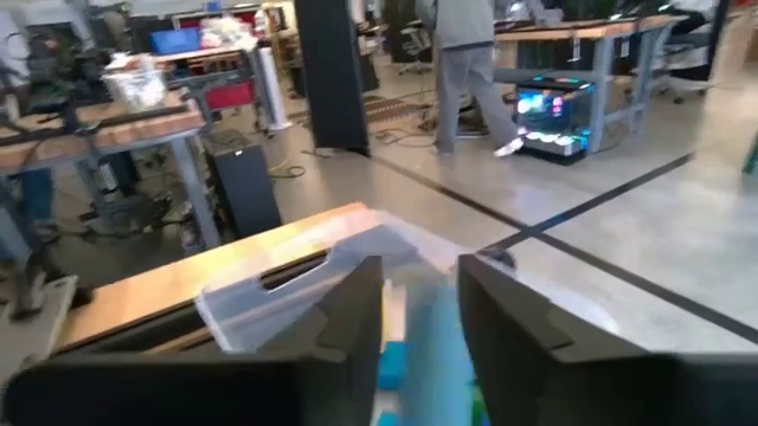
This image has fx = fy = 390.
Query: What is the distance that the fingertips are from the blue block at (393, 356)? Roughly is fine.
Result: 15 cm
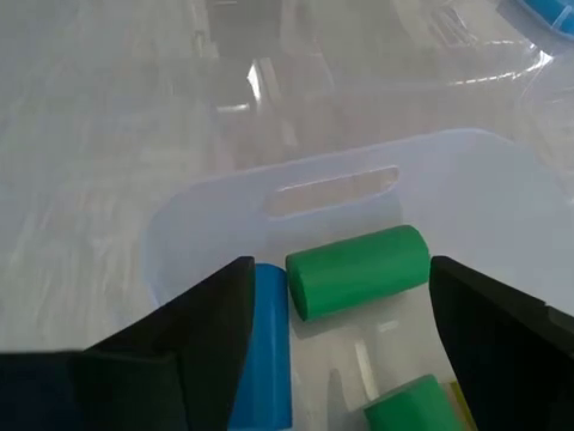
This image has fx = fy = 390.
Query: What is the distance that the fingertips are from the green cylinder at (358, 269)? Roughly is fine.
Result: 6 cm
